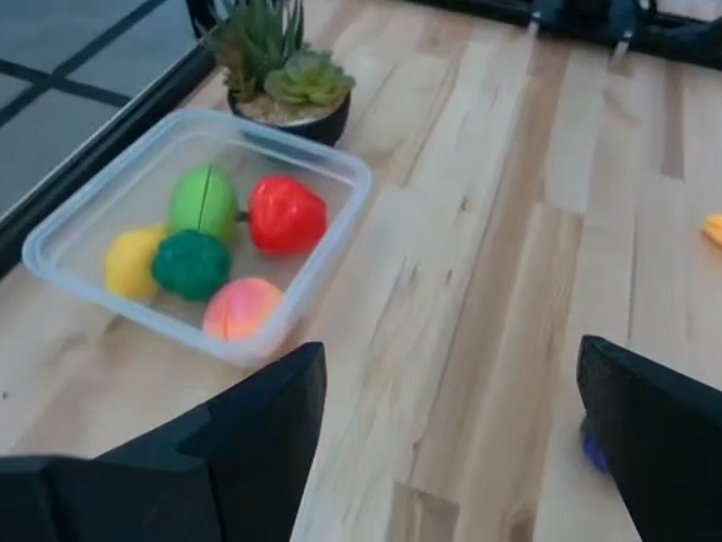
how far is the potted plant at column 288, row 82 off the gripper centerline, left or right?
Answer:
0.105 m left.
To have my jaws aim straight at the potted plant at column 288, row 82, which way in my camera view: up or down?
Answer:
The gripper should go up.
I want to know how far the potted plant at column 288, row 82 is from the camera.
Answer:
Close to 0.389 m.
